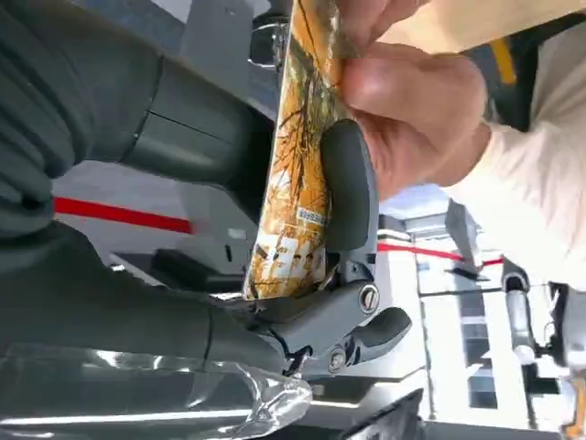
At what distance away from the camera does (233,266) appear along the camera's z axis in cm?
113.8

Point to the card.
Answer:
(298, 184)

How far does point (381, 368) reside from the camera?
5422mm

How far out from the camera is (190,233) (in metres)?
1.169

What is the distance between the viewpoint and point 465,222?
3.545m

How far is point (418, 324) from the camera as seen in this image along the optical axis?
19.568 feet

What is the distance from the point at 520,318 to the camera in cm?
159.8
